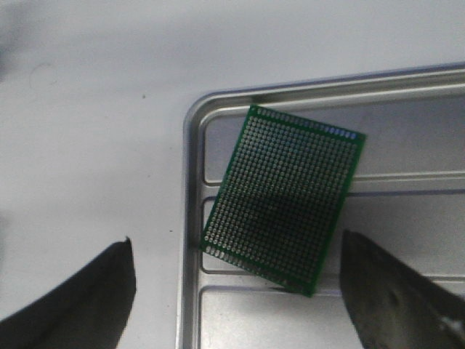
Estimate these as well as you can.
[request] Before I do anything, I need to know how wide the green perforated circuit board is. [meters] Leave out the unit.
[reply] 0.060
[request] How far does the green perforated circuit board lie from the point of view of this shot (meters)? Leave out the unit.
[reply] 0.177
